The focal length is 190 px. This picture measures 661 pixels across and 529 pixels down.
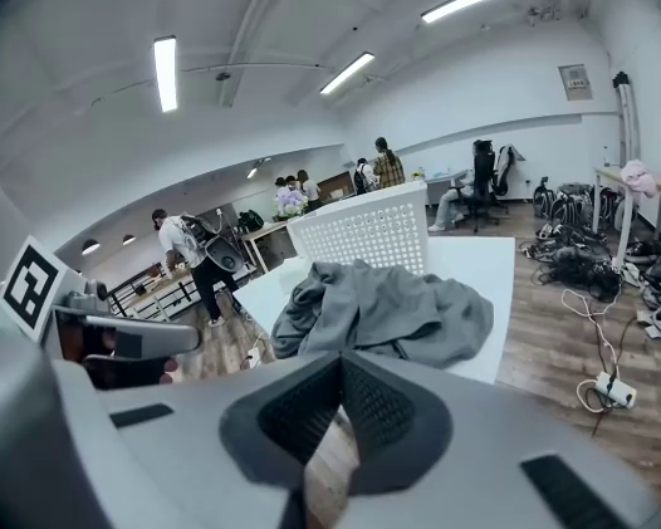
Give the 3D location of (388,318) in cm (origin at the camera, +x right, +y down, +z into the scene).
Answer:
(8.7, 8.2, 27.3)

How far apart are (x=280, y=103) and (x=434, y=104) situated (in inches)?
126.91

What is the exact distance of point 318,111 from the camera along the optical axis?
394.0 centimetres

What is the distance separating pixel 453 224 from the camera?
2579 mm

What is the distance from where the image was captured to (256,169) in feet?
14.328

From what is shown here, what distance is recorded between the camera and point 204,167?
113.38 inches

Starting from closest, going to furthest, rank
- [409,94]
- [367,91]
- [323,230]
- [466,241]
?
1. [323,230]
2. [466,241]
3. [409,94]
4. [367,91]

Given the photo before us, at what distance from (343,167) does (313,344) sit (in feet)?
19.775

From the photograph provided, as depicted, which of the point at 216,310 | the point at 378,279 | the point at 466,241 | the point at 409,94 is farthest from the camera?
the point at 409,94

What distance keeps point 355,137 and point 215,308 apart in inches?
192.36

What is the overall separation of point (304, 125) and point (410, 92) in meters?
2.447

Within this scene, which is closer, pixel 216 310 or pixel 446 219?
pixel 216 310

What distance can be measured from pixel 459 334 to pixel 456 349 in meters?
0.021

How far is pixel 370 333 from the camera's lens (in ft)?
0.869

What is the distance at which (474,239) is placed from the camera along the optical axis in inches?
19.45

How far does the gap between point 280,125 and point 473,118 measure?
3.824 metres

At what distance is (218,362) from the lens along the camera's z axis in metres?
1.485

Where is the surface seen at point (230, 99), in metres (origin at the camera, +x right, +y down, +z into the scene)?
(-1.924, -3.076, 2.651)

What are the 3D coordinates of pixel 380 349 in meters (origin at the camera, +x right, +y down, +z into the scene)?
(0.072, 0.127, 0.262)

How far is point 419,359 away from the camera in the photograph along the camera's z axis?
0.728ft

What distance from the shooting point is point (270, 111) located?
10.902 ft

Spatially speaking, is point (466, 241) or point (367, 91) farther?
point (367, 91)
